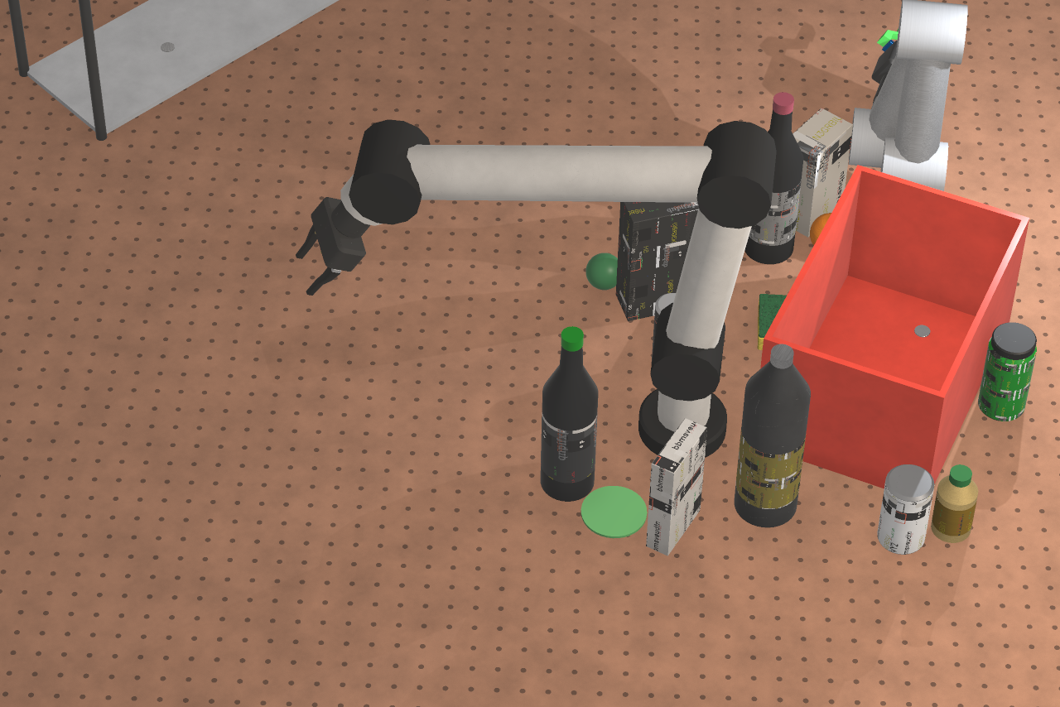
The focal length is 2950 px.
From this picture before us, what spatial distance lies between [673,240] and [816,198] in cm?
28.9

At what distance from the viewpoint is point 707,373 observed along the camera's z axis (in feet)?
13.268

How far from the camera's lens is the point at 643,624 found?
397.6 cm

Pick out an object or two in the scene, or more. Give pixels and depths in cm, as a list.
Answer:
- can (905, 509): 398.9 cm

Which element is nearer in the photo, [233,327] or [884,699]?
[884,699]

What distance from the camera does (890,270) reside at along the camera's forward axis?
14.367ft

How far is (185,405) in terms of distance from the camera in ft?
13.890

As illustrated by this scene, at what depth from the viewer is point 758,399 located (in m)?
3.926

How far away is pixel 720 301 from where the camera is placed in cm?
396.8

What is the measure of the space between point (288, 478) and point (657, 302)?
22.82 inches

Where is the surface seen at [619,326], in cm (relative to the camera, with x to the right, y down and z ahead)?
(13.3, -4.0, 435.1)

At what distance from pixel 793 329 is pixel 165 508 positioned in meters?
0.917

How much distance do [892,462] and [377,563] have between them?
28.67 inches

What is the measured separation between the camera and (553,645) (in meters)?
3.950

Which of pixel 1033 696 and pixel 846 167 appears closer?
pixel 1033 696

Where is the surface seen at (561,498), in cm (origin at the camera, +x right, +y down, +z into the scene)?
(4.5, 20.3, 411.8)

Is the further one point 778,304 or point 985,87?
point 985,87

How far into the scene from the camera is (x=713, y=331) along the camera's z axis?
13.175 ft
